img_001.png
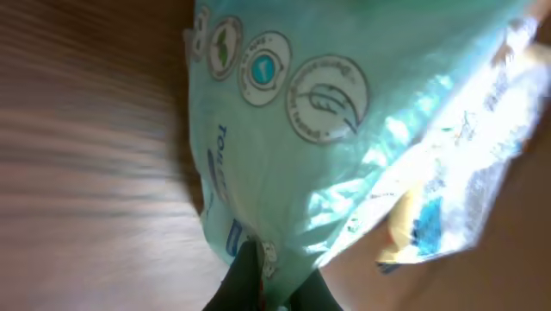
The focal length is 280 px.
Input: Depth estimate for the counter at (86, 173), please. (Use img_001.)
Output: It's about 9.9 centimeters away.
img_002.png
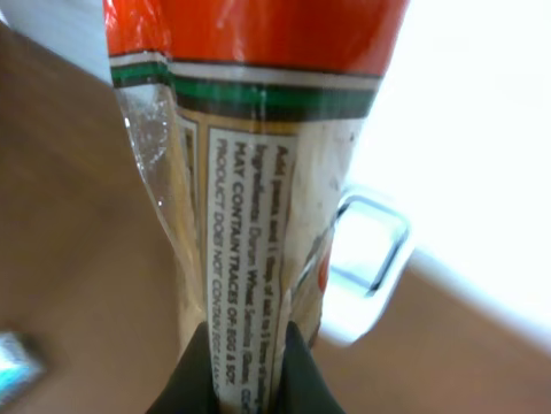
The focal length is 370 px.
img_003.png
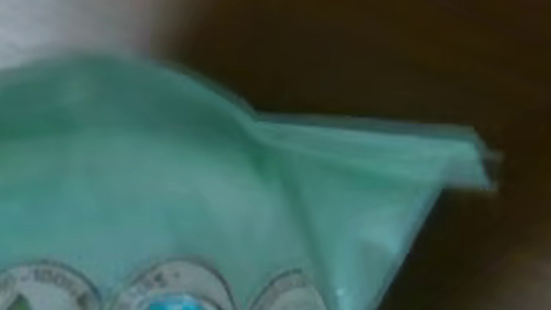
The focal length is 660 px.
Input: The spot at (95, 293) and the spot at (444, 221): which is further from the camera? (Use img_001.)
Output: The spot at (444, 221) is further.
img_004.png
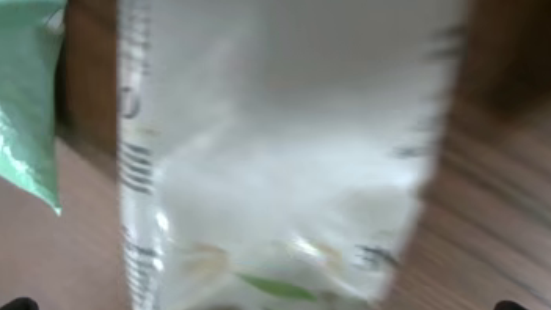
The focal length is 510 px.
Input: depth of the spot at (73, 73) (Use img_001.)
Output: Roughly 8.2 centimeters from the viewpoint.
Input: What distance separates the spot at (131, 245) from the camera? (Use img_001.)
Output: Looks like 12.5 centimeters.
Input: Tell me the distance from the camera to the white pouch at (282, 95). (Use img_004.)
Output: About 12.7 centimeters from the camera.
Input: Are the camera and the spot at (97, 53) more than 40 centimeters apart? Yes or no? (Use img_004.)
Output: no
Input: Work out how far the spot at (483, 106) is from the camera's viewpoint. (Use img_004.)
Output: Its depth is about 11.3 centimeters.
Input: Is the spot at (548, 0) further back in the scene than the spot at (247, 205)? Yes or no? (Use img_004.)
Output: no
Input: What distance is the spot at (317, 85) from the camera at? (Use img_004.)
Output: About 12.4 centimeters.
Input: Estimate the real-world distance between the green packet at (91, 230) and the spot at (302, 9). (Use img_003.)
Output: approx 3.5 centimeters
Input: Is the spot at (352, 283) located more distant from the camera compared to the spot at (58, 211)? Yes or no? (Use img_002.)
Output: no
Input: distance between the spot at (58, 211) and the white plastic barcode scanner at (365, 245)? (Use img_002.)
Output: 39.0 centimeters or so.
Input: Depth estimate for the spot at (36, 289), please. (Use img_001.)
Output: About 11.0 centimeters from the camera.
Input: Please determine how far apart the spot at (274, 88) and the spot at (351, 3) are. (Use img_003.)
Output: ~1.4 centimeters
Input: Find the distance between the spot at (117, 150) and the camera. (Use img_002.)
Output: About 54.1 centimeters.
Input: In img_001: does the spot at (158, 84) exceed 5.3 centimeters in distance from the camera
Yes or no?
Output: yes
